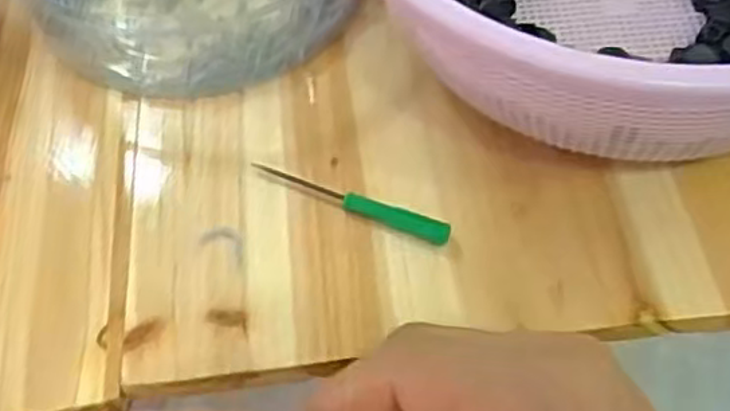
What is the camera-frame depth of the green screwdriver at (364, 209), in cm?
39.1
